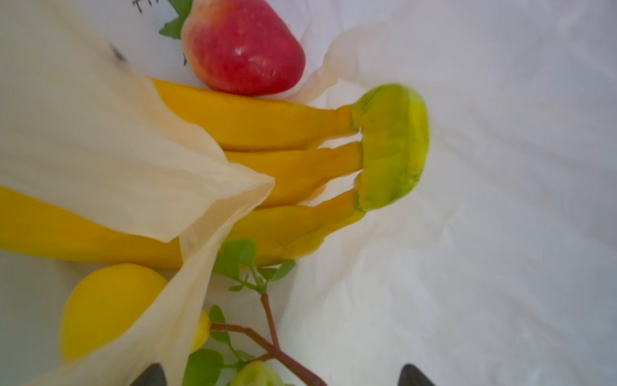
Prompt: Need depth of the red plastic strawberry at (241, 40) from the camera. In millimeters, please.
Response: Roughly 171 mm

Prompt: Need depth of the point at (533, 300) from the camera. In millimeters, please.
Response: Roughly 249 mm

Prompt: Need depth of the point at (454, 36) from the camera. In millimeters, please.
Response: Roughly 307 mm

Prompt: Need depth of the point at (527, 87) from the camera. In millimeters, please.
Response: Roughly 313 mm

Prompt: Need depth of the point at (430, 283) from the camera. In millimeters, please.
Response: Roughly 229 mm

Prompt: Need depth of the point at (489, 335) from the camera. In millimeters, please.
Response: Roughly 230 mm

